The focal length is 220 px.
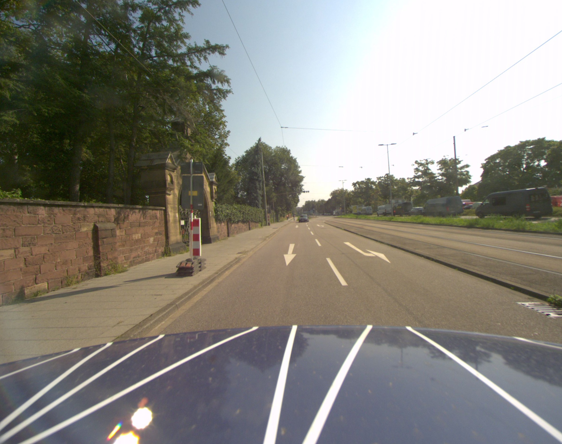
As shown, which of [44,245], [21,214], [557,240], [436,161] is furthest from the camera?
[436,161]

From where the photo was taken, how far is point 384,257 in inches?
325

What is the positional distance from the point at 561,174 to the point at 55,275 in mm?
30025

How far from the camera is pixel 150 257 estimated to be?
8.25 meters

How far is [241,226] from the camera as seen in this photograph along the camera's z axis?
20.3 meters

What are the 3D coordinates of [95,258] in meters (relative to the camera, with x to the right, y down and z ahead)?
(-4.74, 0.93, 6.08)

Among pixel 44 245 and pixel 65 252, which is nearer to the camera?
pixel 44 245

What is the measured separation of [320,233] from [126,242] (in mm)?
14706

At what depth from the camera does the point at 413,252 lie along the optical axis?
8.46 meters

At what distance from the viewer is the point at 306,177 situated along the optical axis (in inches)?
1849

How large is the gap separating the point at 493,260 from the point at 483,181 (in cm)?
5815

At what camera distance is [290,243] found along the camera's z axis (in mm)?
12985

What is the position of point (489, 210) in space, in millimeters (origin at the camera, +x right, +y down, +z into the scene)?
(20674, -1142, 20444)

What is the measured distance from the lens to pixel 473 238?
10.6 meters

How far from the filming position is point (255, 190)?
120 ft

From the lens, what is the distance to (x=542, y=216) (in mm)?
16490

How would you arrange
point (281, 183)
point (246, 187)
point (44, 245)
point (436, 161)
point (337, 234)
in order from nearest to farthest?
1. point (44, 245)
2. point (337, 234)
3. point (436, 161)
4. point (246, 187)
5. point (281, 183)

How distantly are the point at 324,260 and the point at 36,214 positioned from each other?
7.66 meters

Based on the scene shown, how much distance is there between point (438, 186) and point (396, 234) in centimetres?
2391

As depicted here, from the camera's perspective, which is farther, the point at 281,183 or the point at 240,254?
the point at 281,183

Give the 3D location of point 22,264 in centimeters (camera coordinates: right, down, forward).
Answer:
(-495, 80, 465)

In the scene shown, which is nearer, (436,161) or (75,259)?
(75,259)

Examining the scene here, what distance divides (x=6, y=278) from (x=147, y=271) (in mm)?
2959
